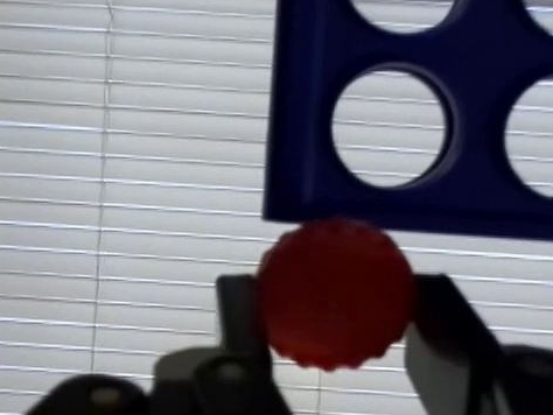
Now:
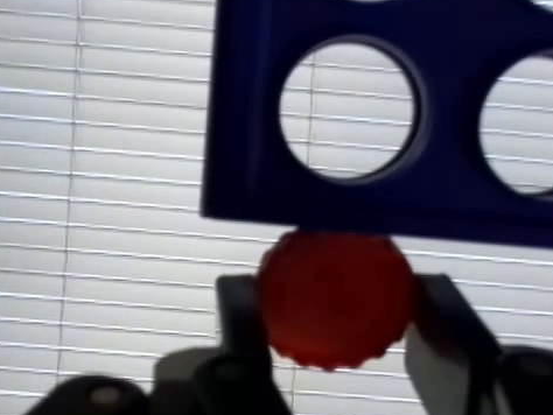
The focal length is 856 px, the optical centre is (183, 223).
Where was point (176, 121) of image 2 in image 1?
[202, 153]
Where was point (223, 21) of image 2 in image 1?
[282, 52]
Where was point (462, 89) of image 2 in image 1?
[488, 110]
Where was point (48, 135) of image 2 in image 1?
[79, 168]
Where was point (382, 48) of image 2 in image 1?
[417, 73]
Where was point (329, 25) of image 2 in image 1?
[372, 53]
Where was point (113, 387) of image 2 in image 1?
on the gripper
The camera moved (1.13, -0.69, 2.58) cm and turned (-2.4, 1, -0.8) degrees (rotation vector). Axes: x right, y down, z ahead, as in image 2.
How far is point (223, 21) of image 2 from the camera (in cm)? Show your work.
Same point in image 1: (282, 52)
Lens distortion: small
Corrected for the turn = (282, 52) rotated by (2.4, -1, 0.8) degrees = (270, 16)
Shift in x = 270 − 223 = 47 px
Pixels from centre = 270 − 183 = 87 px
Depth = (focal length × move right − pixels from centre × move ahead) ÷ shift = (856 × 1.13 − 87 × 2.58) ÷ 47 = (967.28 − 224.46) ÷ 47 = 742.82 ÷ 47 = 15.8 cm
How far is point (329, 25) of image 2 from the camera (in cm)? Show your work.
Same point in image 1: (372, 53)
Lens distortion: small
Corrected for the turn = (372, 53) rotated by (2.4, -1, 0.8) degrees = (361, 19)
Shift in x = 361 − 329 = 32 px
Pixels from centre = 361 − 183 = 178 px
Depth = (focal length × move right − pixels from centre × move ahead) ÷ shift = (856 × 1.13 − 178 × 2.58) ÷ 32 = (967.28 − 459.24) ÷ 32 = 508.04 ÷ 32 = 15.9 cm
